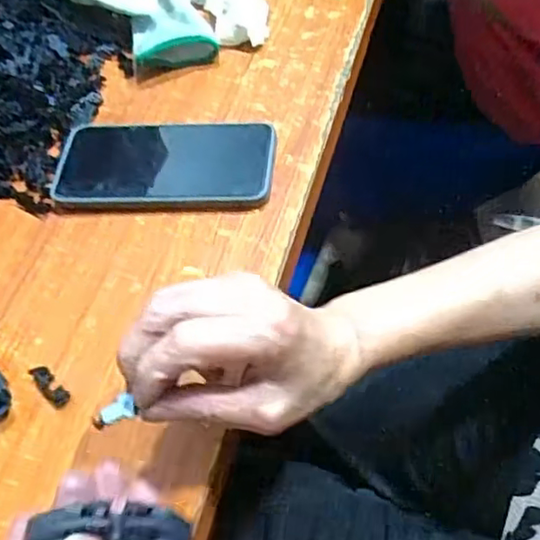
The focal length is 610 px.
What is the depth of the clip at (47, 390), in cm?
38.0
